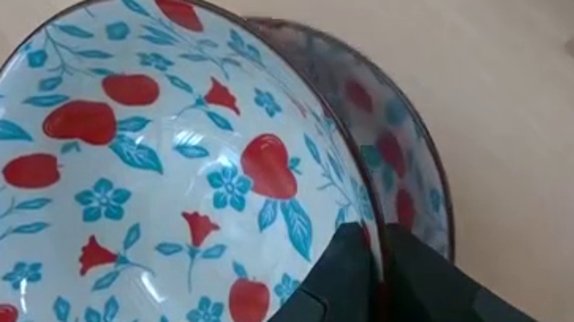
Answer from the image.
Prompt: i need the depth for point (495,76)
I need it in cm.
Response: Approximately 17.7 centimetres.

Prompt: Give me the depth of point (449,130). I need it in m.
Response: 0.181 metres or so.

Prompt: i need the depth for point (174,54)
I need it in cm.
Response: Around 13.5 centimetres.

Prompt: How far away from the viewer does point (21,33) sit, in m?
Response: Around 0.236 metres.

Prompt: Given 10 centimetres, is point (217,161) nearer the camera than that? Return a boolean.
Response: false

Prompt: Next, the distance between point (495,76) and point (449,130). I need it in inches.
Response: Somewhere around 1.0 inches.

